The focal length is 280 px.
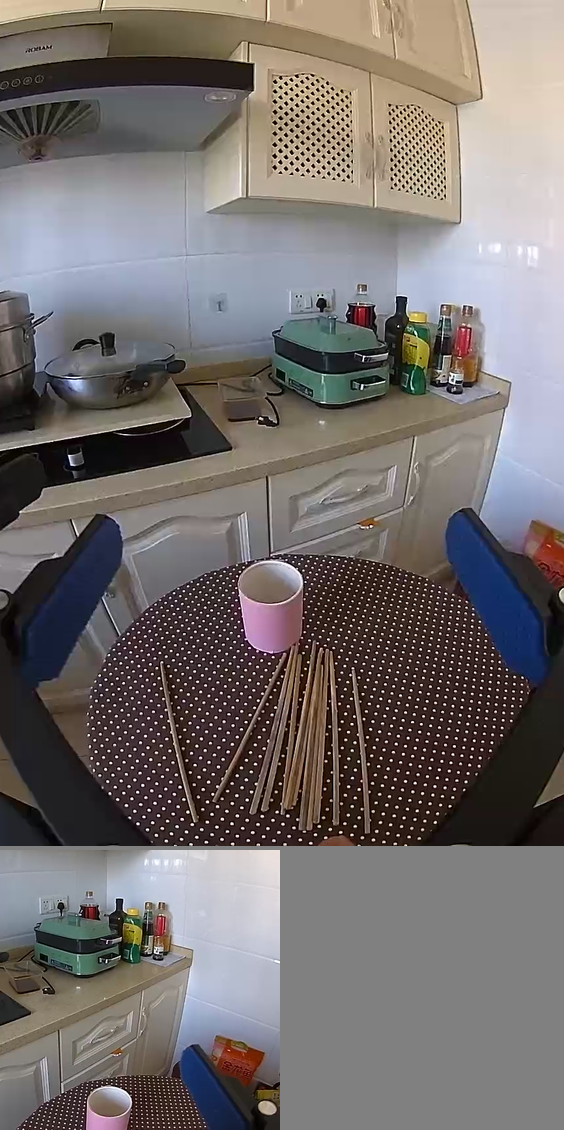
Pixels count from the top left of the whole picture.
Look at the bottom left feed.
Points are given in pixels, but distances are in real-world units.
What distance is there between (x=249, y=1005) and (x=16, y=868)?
1.251m

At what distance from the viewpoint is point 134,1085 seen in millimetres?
667

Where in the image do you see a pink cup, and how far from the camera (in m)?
[108,1118], 0.438 m

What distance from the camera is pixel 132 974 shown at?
3.641 ft

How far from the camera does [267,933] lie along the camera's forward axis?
1105 millimetres

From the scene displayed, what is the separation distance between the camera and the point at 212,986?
1336mm

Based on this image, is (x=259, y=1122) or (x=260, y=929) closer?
(x=259, y=1122)

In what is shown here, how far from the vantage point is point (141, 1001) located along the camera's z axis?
3.552 feet

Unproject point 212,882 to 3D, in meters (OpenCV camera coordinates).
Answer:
(0.359, -0.476, 1.174)

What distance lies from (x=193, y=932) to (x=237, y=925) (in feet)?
0.759

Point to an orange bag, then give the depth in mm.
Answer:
(236,1059), 1284 mm

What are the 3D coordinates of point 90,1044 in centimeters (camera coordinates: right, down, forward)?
(-16.4, 18.7, 91.3)

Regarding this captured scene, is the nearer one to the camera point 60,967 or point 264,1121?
point 264,1121

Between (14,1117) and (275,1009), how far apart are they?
1.152m

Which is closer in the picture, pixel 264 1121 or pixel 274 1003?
pixel 264 1121

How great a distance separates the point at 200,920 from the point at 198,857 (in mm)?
298

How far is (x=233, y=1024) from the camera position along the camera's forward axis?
1.327 metres

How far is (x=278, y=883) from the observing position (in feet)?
3.298

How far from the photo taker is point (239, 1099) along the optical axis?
0.089 m
